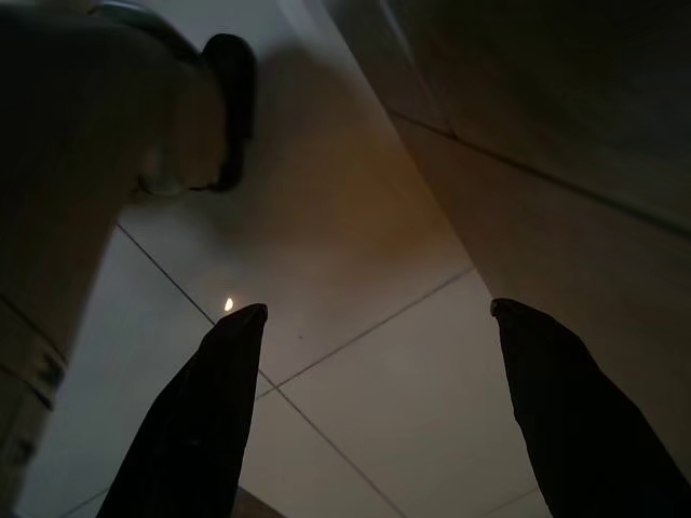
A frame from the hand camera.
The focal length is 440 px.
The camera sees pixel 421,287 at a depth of 66.6 cm.
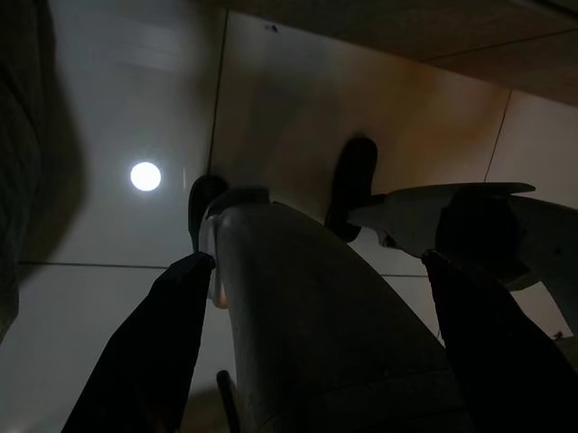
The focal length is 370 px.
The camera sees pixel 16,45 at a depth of 37.2 cm.
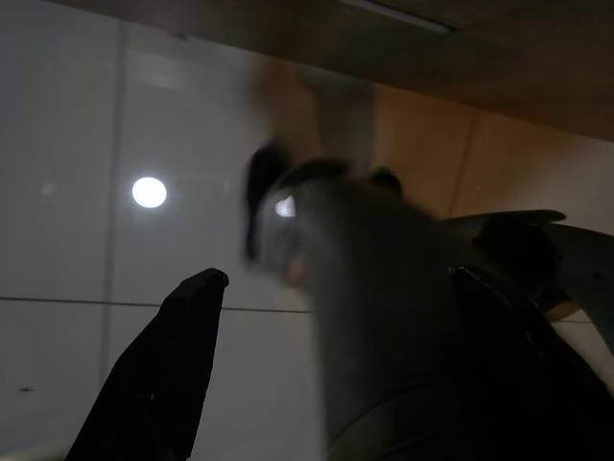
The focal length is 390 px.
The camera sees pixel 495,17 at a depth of 26.8 cm.
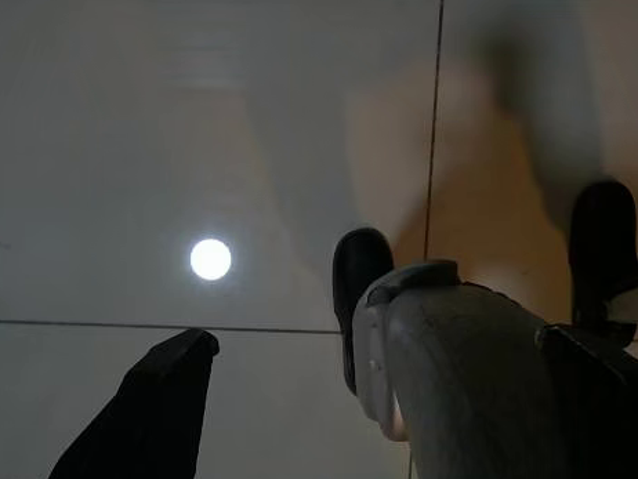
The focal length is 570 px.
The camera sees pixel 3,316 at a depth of 64.5 cm.
